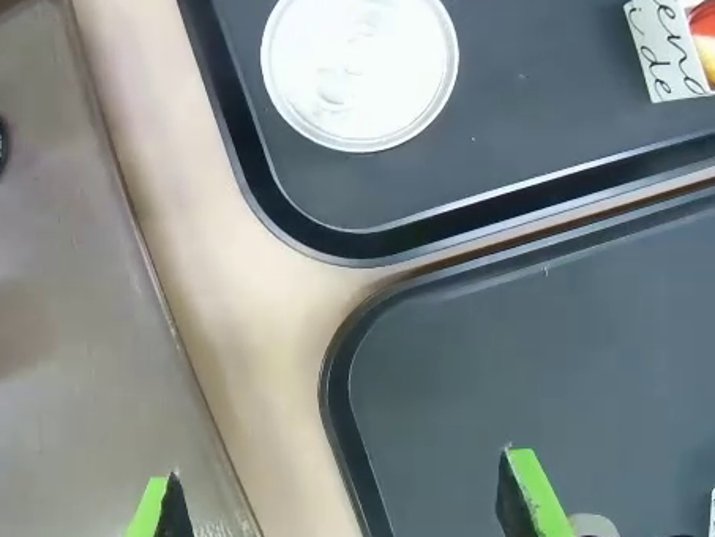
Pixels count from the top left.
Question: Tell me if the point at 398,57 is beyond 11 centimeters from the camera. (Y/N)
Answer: Y

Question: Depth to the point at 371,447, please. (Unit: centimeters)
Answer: 28.9 centimeters

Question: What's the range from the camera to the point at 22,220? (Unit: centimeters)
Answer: 26.6 centimeters

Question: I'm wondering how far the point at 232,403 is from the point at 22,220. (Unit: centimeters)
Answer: 15.0 centimeters

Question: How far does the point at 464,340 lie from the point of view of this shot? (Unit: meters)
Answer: 0.278 meters

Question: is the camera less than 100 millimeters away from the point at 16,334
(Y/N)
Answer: N

